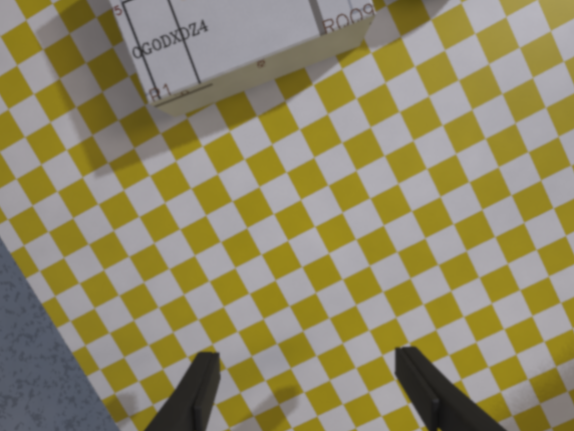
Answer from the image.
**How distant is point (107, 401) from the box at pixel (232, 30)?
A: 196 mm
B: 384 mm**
A: 196 mm

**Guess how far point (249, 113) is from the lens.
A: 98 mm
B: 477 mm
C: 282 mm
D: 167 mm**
D: 167 mm

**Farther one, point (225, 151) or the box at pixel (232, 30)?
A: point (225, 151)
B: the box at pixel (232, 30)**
A: point (225, 151)

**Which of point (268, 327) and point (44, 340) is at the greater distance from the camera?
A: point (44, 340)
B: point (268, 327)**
A: point (44, 340)

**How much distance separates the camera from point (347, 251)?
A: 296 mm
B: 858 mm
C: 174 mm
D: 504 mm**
C: 174 mm

